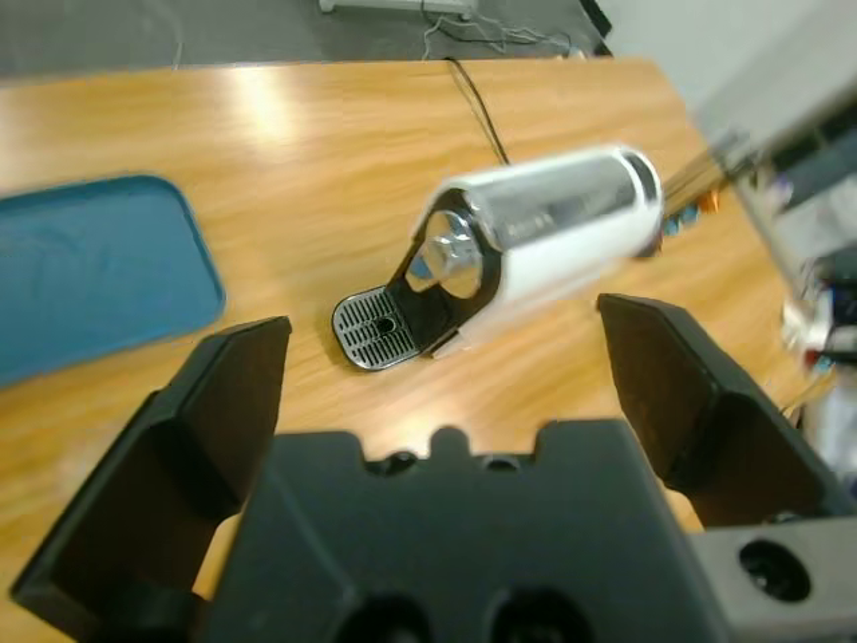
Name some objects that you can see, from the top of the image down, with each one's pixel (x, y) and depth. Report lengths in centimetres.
- black power cable: [485, 118], 60.7 cm
- blue tray: [91, 269], 34.6 cm

